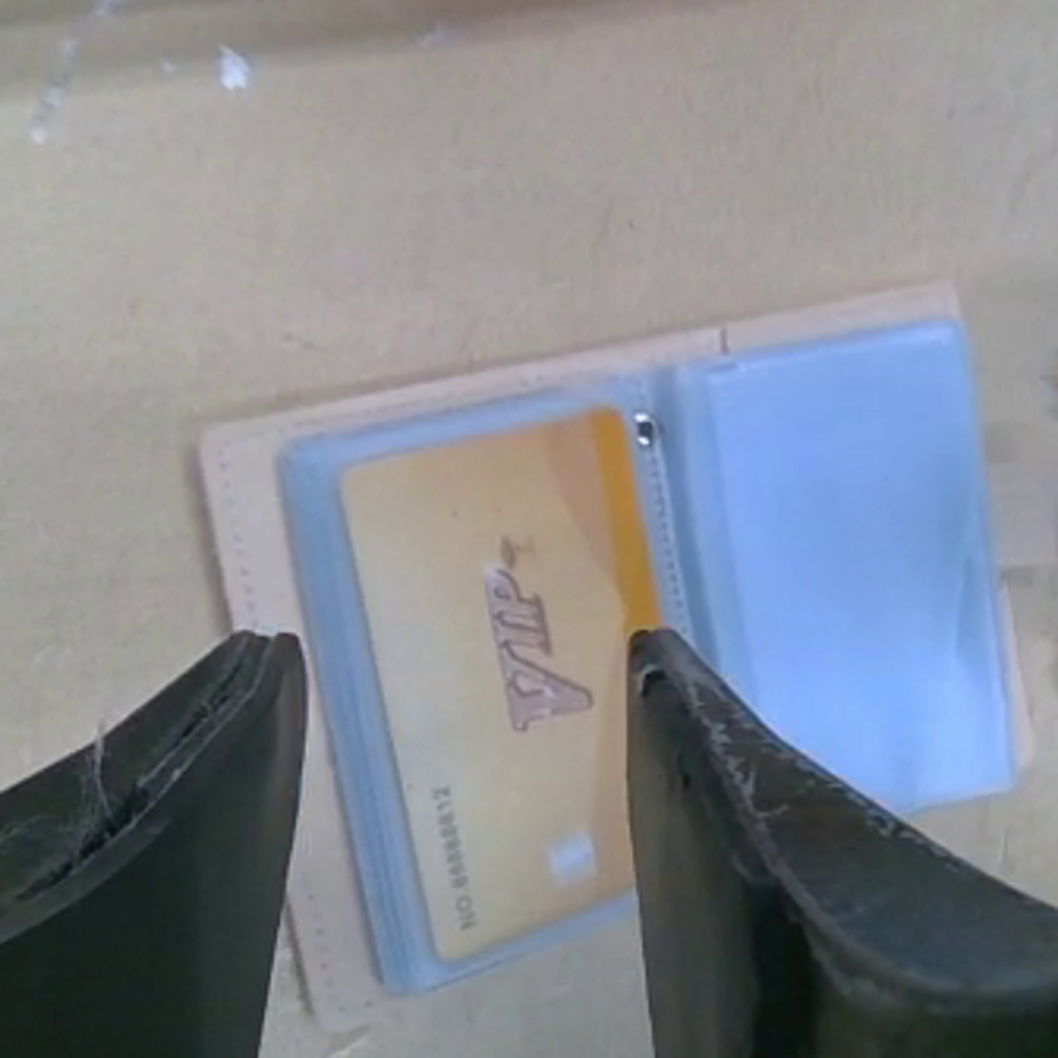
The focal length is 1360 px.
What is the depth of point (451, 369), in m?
0.240
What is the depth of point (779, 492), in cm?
25.4
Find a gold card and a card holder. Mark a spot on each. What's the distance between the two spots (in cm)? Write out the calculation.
Gold card: pixel (495, 517), depth ≈ 23.5 cm
Card holder: pixel (810, 499), depth ≈ 25.7 cm
Gap across the image ≈ 5.9 cm
Depth gap = 25.7 - 23.5 = 2.2 cm
Straight-line distance = √(gap across the image² + depth gap²) = √(5.9² + 2.2²) = 6.3 cm
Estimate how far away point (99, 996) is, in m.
0.074
